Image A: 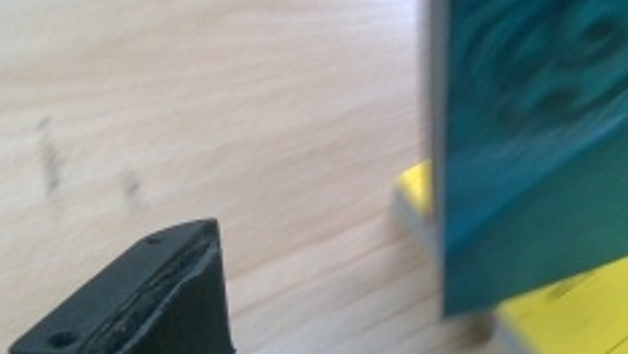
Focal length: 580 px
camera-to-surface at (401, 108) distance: 20.1 cm.
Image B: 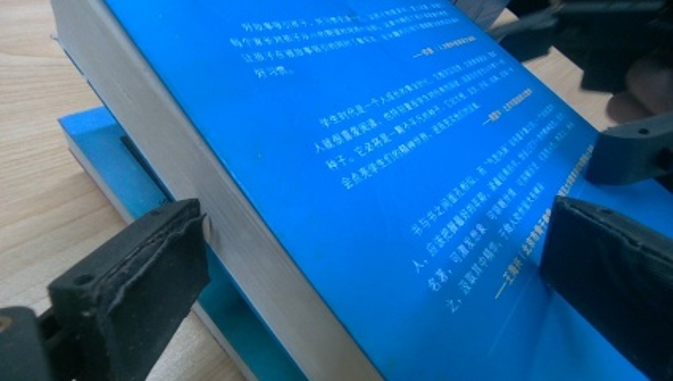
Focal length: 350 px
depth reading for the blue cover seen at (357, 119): 10.0 cm.
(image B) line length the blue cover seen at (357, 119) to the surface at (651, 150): 11.0 cm.
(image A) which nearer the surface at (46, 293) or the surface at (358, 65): The surface at (46, 293).
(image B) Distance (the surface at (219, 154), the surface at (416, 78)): 8.6 cm.
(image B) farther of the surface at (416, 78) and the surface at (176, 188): The surface at (416, 78).
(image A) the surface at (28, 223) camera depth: 18.1 cm.
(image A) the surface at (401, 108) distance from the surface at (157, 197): 8.4 cm.
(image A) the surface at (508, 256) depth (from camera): 12.3 cm.
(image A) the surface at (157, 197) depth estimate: 18.3 cm.
